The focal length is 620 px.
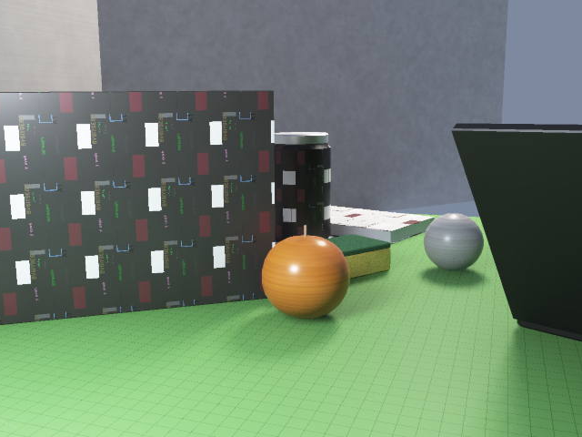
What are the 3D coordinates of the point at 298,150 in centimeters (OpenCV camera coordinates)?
(1.0, -9.1, 84.2)

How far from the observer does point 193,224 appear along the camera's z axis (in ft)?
1.936

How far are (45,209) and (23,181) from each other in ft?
0.102

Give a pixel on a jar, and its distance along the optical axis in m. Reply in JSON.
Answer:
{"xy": [302, 184], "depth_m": 0.850}

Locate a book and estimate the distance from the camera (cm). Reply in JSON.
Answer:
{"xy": [376, 224], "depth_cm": 92.0}

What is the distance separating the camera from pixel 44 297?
1.827 ft

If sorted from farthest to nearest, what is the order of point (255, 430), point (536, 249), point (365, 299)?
point (365, 299) → point (536, 249) → point (255, 430)

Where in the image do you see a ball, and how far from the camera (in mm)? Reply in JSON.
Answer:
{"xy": [453, 241], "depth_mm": 700}

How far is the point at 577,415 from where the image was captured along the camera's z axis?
0.394 meters

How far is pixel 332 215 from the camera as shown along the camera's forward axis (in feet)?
3.276

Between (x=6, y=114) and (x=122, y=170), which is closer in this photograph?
(x=6, y=114)

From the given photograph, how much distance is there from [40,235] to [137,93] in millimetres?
154

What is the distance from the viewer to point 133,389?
0.426m

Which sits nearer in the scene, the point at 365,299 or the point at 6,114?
the point at 6,114

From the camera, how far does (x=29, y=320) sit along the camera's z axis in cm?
55.6

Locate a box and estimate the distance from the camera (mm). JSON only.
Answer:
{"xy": [108, 200], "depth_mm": 561}

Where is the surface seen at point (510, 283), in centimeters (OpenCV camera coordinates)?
(18.0, 5.3, 52.0)

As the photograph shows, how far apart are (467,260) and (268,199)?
0.249 meters

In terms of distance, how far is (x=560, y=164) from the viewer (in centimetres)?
40.6

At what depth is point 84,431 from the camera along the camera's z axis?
1.210 feet

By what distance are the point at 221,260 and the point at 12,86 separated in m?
0.666
